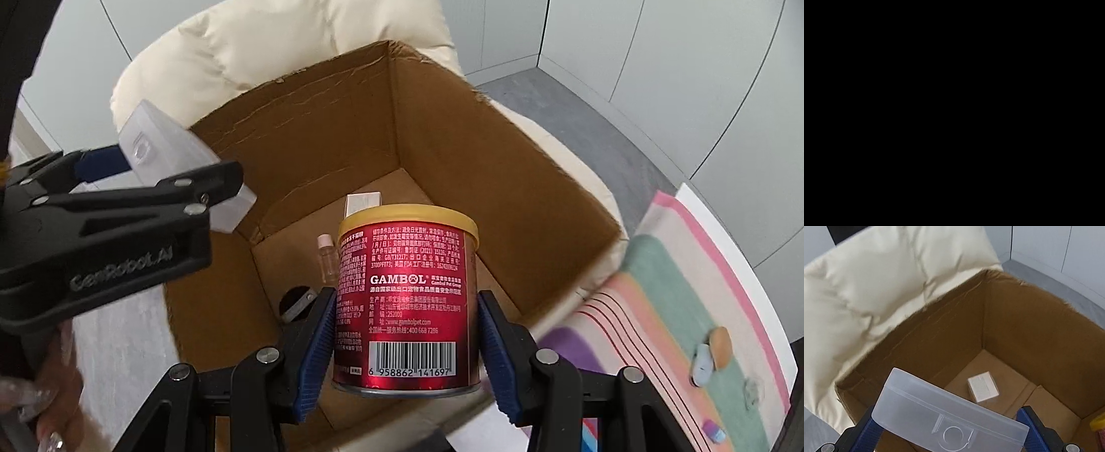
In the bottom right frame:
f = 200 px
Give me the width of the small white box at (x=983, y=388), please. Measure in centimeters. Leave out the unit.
4.6
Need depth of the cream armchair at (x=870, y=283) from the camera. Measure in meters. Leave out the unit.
0.302
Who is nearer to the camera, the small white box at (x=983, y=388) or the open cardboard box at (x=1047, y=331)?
open cardboard box
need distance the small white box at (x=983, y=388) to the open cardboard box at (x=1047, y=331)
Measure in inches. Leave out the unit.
5.7
